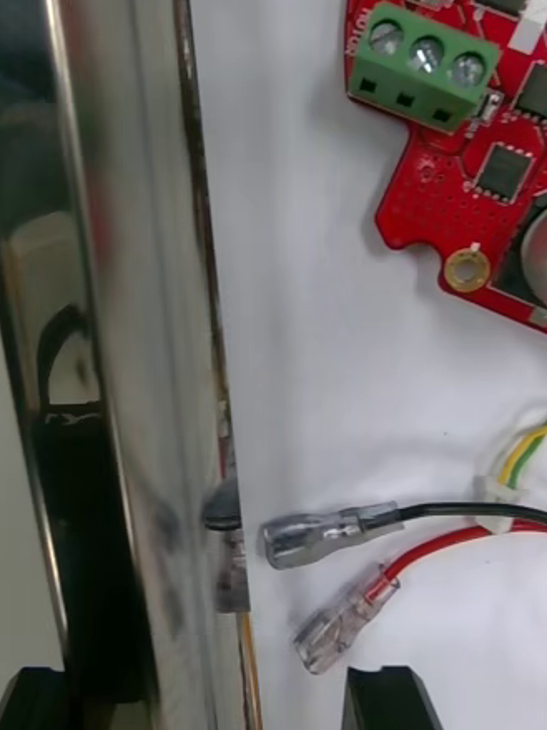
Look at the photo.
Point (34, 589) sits one hundred sixteen millimetres from the camera.
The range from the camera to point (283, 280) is ninety-nine millimetres.
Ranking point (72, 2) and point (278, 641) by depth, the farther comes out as point (278, 641).
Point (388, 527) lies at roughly one hundred eight millimetres from the camera.
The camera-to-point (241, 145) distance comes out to ninety-three millimetres.
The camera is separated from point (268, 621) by one hundred eighteen millimetres.
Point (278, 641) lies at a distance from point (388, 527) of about thirty-two millimetres.
